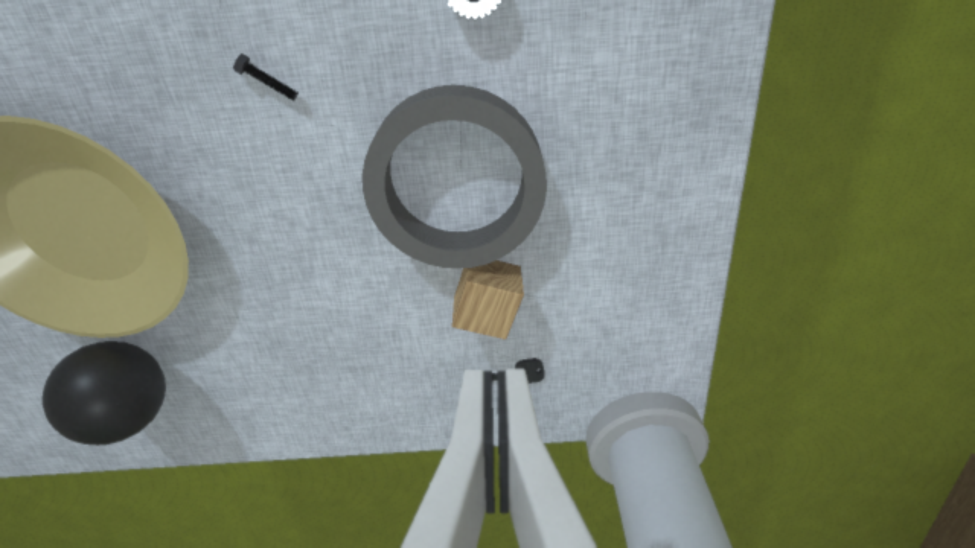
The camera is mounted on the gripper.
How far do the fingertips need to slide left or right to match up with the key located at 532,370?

Around 31 mm to the right.

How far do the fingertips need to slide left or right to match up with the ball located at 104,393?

Around 233 mm to the left.

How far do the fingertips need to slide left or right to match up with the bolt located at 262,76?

Around 117 mm to the left.

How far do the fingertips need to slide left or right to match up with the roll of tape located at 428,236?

Around 36 mm to the left.

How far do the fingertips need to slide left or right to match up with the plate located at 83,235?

Around 246 mm to the left.

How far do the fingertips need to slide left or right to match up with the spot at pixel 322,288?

Around 109 mm to the left.

